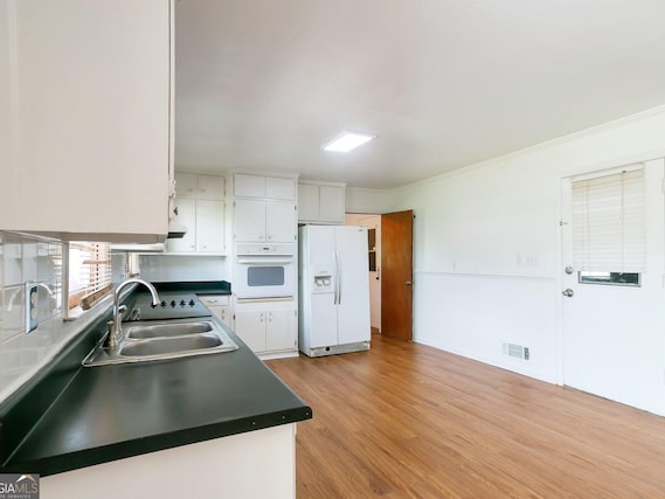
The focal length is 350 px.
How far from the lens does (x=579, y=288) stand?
11.0ft

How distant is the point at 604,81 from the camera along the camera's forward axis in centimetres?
235

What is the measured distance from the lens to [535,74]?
88.5 inches

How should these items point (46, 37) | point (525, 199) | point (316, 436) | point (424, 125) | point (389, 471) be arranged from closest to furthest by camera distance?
1. point (46, 37)
2. point (389, 471)
3. point (316, 436)
4. point (424, 125)
5. point (525, 199)

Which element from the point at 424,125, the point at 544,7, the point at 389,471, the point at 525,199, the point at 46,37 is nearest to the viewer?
the point at 46,37

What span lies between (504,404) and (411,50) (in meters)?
2.93

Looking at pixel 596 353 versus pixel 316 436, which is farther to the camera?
pixel 596 353

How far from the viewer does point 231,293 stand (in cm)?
462

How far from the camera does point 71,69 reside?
0.82 metres

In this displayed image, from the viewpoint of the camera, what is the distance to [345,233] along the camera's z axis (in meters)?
5.08

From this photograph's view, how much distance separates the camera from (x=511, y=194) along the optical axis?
13.2ft

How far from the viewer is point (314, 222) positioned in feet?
17.7

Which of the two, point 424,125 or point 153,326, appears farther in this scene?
point 424,125

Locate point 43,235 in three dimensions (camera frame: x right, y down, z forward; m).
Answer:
(-0.83, -0.04, 1.03)

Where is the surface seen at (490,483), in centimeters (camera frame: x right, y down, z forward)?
(91, 134, 200)

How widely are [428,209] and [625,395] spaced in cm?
317

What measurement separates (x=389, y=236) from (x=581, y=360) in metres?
3.21

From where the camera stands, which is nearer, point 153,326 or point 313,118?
point 153,326

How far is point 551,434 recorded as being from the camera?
254 centimetres

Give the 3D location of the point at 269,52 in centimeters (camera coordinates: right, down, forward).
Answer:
(-36, -113, 202)

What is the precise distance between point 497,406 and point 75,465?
125 inches

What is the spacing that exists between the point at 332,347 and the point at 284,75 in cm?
365

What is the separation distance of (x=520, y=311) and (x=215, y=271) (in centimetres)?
401
